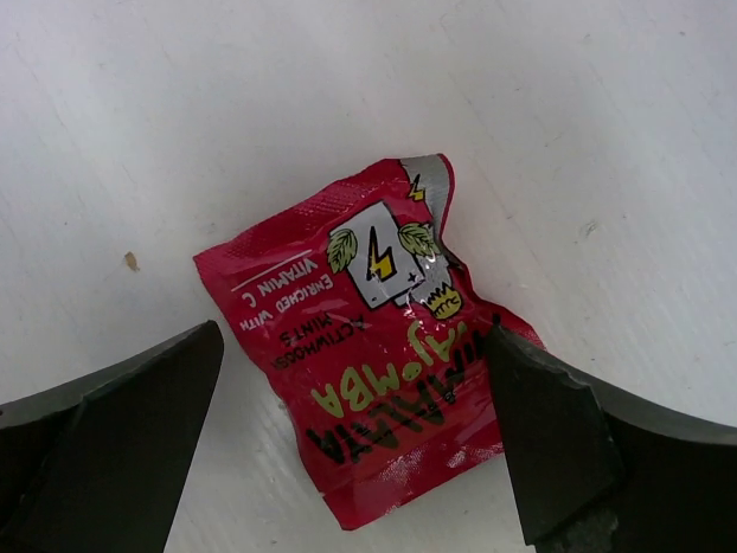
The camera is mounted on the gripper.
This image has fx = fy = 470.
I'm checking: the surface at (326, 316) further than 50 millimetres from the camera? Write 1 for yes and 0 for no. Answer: 1
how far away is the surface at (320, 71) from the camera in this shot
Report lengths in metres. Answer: Roughly 0.15 metres
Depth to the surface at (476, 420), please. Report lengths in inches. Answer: Roughly 5 inches
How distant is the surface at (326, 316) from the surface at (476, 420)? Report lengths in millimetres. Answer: Roughly 54 millimetres
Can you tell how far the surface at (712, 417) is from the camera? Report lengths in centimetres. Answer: Roughly 14 centimetres
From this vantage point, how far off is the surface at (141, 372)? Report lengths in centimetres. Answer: Roughly 10 centimetres
